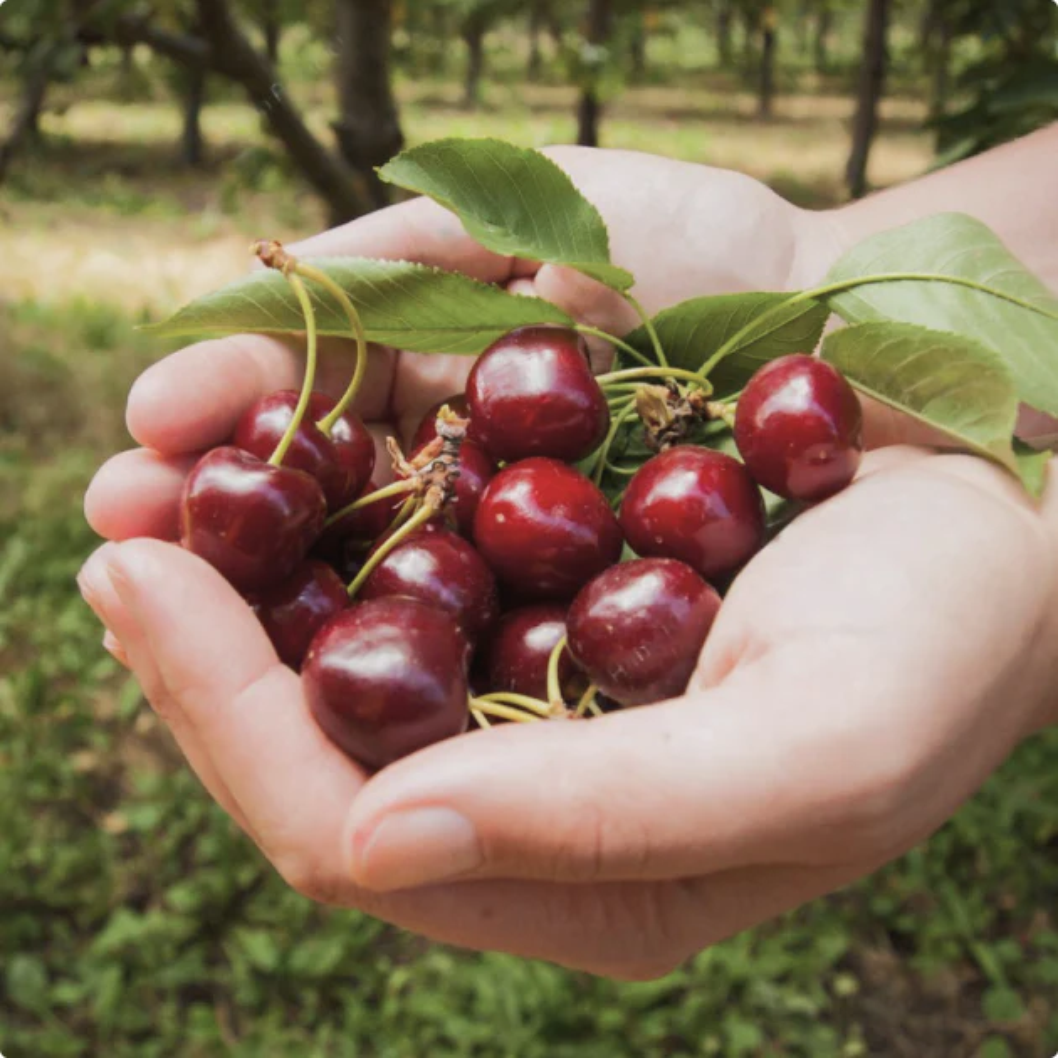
Measured from the camera, the farther of the dark red cherry at 388,679 and the cherry stem at 309,370 is the cherry stem.
From where the picture was taken, the green leaf at 380,304 is about 32.8 cm away.
Of the point at 356,691 and the point at 780,333, the camera is farther from the point at 780,333.
The photo places the point at 1003,640 at a depth of 27.1 cm.
The point at 570,487 lies at roughly 30.5 cm from the camera.
